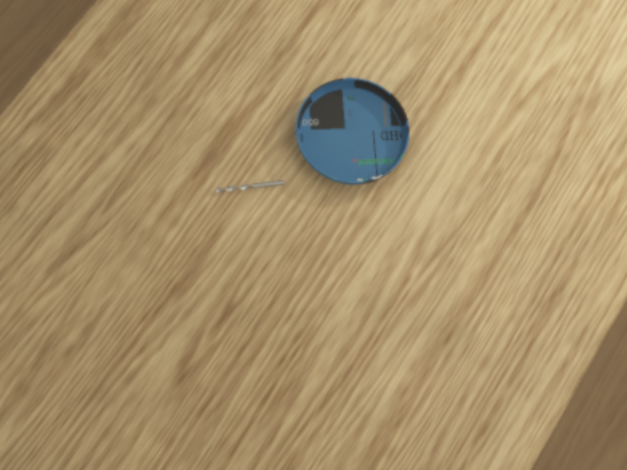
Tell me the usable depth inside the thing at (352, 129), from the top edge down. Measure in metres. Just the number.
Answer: 0.012
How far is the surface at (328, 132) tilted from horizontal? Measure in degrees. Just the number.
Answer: 0
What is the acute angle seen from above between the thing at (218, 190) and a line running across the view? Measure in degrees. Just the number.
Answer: 9
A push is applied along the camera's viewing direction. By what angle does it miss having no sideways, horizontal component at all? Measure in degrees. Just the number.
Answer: 18
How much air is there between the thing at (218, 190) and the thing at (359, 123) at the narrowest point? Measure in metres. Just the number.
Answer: 0.025
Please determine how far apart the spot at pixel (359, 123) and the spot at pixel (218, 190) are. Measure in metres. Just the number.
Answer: 0.138
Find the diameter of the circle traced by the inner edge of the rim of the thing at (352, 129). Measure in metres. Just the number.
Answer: 0.095
